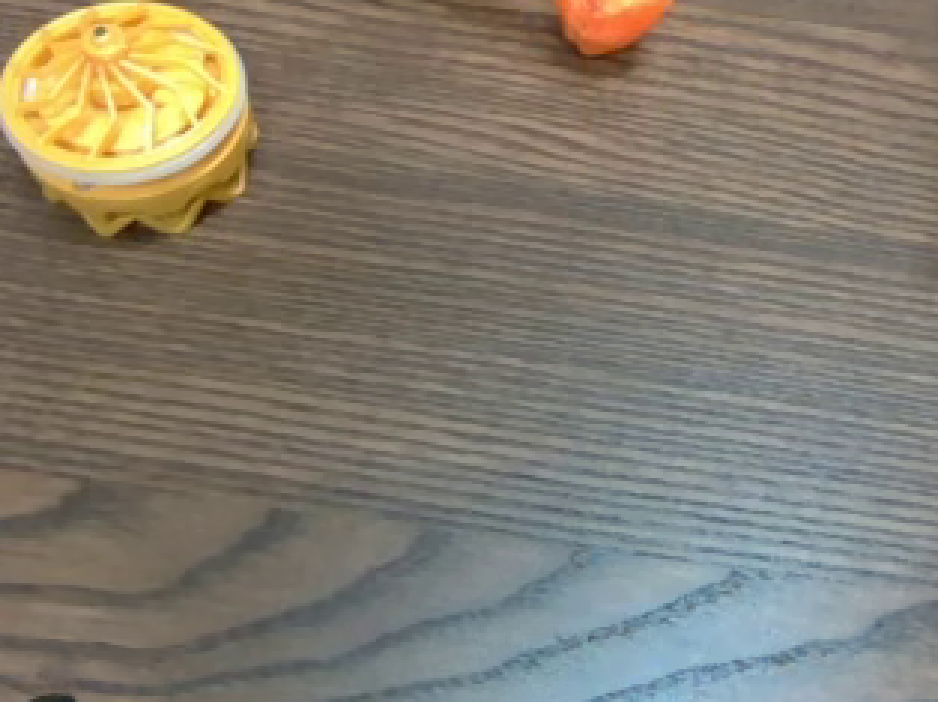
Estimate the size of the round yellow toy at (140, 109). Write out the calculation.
Real span ≈ 5.1 cm
Edges: (36, 180), (235, 47)
Span in the image = √((235 - 36)² + (180 - 47)²) = 239 px
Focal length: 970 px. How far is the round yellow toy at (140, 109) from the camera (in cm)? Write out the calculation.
Depth = focal length × real span / span in the image = 970 × 5.1 / 239 = 20.7 cm
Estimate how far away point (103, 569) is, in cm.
18.6
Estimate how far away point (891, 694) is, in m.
0.193
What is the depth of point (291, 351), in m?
0.211
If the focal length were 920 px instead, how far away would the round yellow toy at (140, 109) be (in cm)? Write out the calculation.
Depth = focal length × real span / span in the image = 920 × 5.1 / 239 = 19.6 cm
